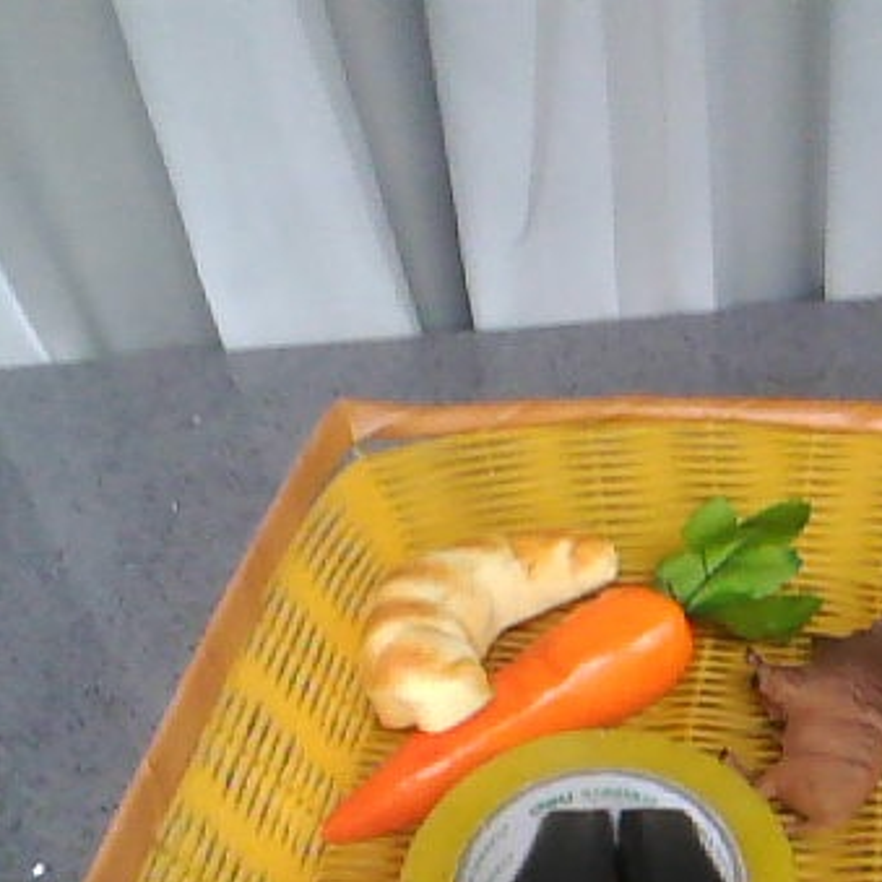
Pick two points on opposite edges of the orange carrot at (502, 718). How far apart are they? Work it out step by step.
True span ≈ 13.8 cm
Edge pixels: (328, 818), (685, 614)
Apparent span = sqrt((685 - 328)^2 + (818 - 614)^2) = 411 px
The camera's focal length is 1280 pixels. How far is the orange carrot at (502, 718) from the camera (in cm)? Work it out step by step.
Distance from the camera = focal length * true span / apparent span = 1280 * 13.8 / 411 = 43.0 cm
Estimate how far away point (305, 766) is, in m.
0.43
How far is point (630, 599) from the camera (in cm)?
44.9
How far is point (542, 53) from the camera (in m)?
0.56
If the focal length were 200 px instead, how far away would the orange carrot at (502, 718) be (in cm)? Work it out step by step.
Distance from the camera = focal length * true span / apparent span = 200 * 13.8 / 411 = 6.7 cm
